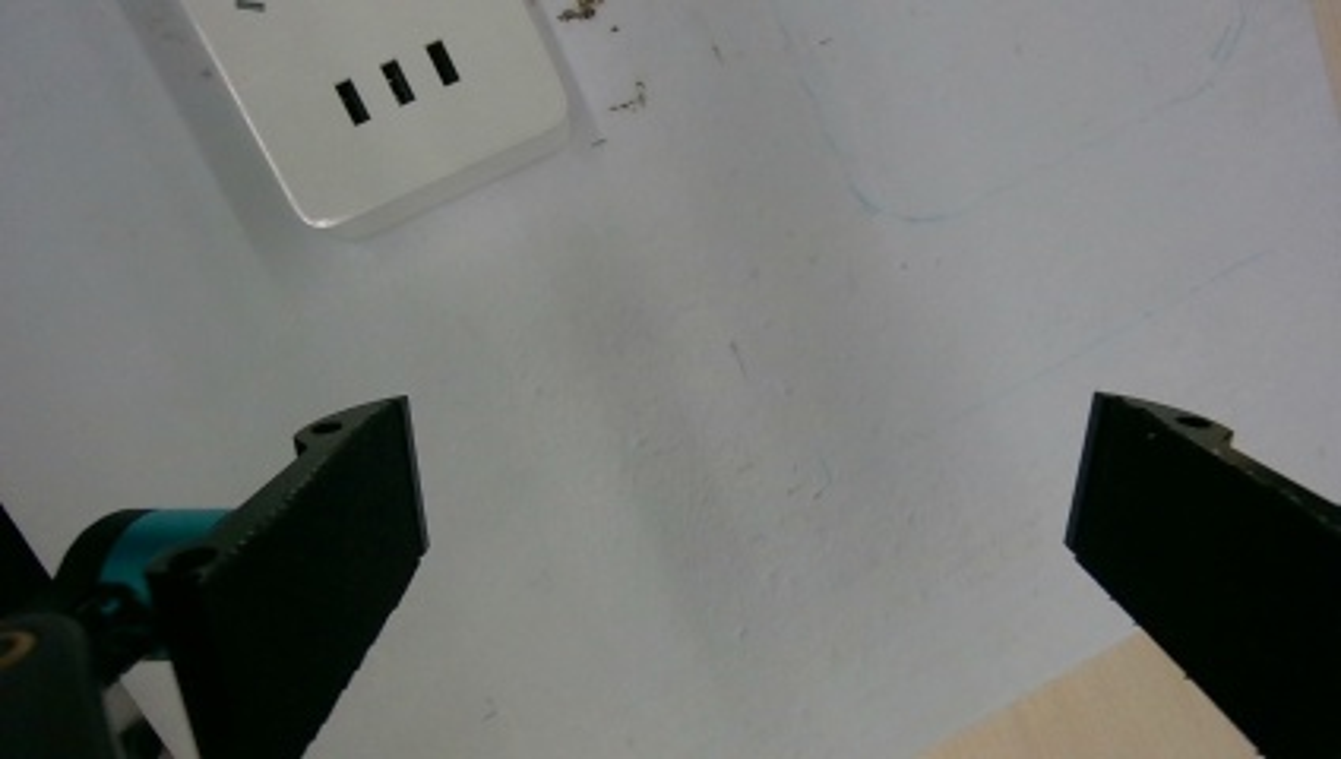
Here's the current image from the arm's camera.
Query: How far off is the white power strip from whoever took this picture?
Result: I'd estimate 197 mm.
